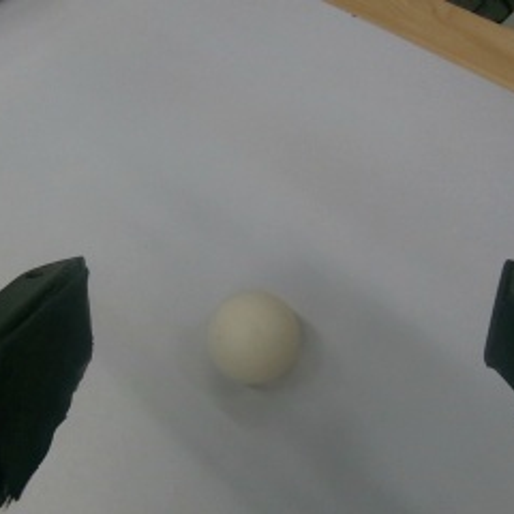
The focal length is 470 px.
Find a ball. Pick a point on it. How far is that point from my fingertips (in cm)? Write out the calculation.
Where the fingertips would meet: pixel (278, 283), depth ~ 11.2 cm
Ball: pixel (255, 339), depth ~ 18.8 cm
Ahead = object depth - fingertip depth = 18.8 - 11.2 = 7.6 cm
Right of the fingertips ~ -0.3 cm
Down from the fingertips ~ 2.7 cm
Total distance = sqrt(ahead**2 + right**2 + down**2) = sqrt(7.6**2 + (-0.3)**2 + 2.7**2) = 8.1 cm
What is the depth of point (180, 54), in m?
0.326
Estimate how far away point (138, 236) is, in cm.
25.3
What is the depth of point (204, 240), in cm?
25.2
